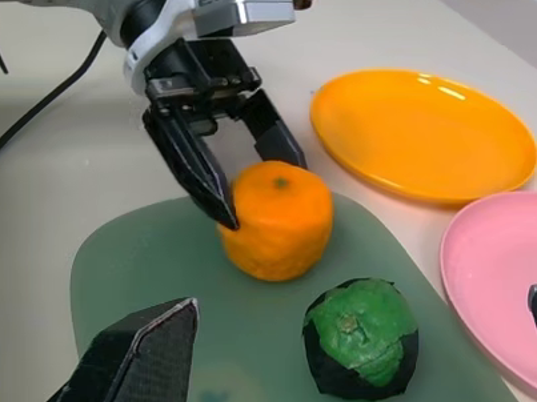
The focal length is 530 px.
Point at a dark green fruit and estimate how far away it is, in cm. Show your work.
Pixel: (361, 329)
Endpoints: (360, 278), (360, 398)
Apparent size = 398 - 278 = 120 px
Real size: about 5.8 cm
Distance = focal length * real size / apparent size = 530 * 5.8 / 120 = 25.6 cm
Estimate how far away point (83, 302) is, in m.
0.29
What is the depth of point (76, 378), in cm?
6.7
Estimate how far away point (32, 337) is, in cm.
27.4
